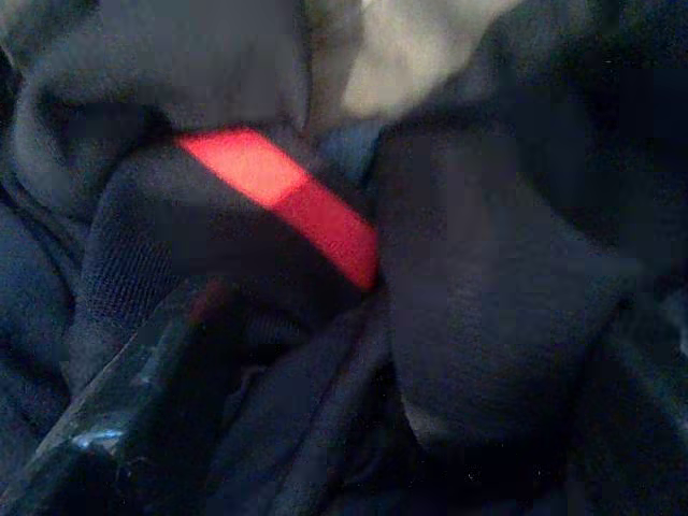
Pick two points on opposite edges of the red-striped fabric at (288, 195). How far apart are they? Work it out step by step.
Real span ≈ 1.3 cm
Opposite edges: (275, 213), (306, 173)
Span in pixels = √((306 − 275)² + (213 − 173)²) = 51 px
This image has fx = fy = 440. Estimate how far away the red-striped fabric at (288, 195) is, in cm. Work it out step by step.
Depth = focal length × real span ÷ span in pixels = 440 × 1.3 ÷ 51 = 11.2 cm
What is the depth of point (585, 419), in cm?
7.5
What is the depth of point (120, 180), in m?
0.097
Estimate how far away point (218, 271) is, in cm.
10.6
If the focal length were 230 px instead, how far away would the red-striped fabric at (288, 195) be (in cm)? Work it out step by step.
Depth = focal length × real span ÷ span in pixels = 230 × 1.3 ÷ 51 = 5.9 cm
